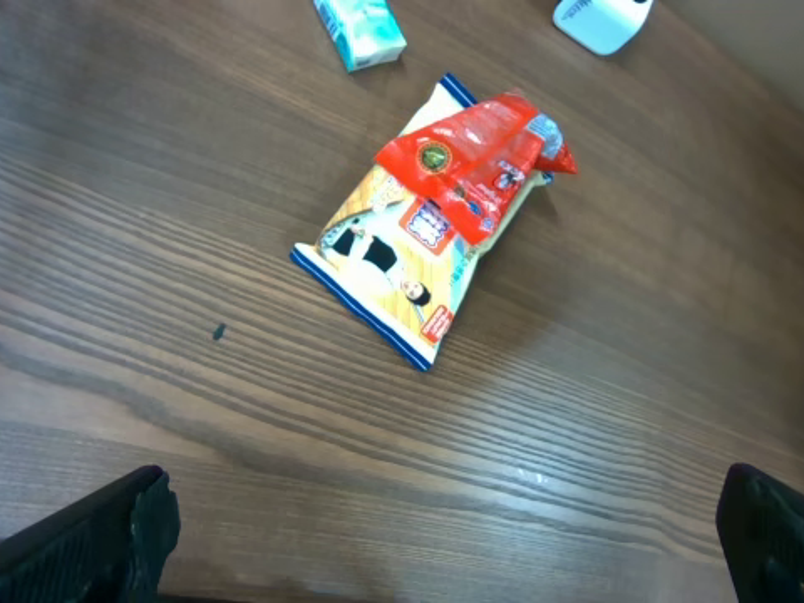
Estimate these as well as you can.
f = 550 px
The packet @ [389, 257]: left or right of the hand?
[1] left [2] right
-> [1] left
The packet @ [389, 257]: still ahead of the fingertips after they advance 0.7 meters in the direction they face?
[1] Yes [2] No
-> [2] No
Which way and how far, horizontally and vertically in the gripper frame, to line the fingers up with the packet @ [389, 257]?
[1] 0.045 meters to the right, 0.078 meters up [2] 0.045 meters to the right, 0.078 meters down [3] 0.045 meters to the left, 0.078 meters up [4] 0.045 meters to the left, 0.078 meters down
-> [4] 0.045 meters to the left, 0.078 meters down
